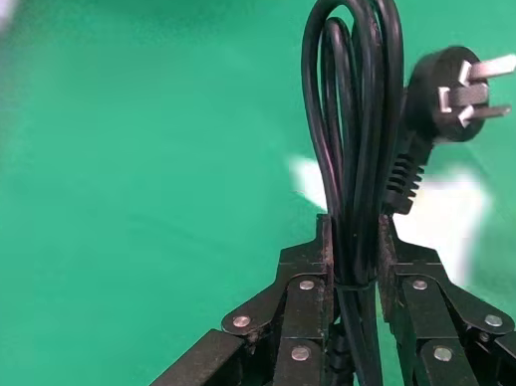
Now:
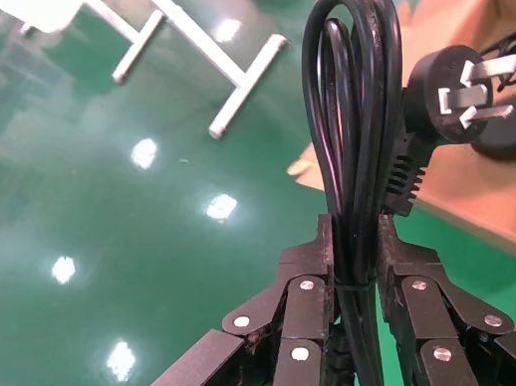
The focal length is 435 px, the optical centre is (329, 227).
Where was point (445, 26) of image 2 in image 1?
out of view
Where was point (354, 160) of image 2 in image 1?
moved
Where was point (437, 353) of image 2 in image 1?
on the gripper
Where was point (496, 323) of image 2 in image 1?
on the gripper
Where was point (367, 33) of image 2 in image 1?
moved
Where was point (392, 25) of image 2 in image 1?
moved
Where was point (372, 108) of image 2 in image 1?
moved
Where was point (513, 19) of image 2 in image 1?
out of view
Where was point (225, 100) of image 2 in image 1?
out of view
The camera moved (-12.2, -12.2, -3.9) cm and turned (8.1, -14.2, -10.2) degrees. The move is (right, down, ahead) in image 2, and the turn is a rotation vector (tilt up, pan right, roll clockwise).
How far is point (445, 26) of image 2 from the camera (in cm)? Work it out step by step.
Match in image 1: out of view, so can't triangulate
Depth by eye ≈ 49.0 cm
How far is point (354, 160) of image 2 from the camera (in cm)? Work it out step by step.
Match in image 1: it moved, so can't triangulate
Depth by eye ≈ 14.9 cm
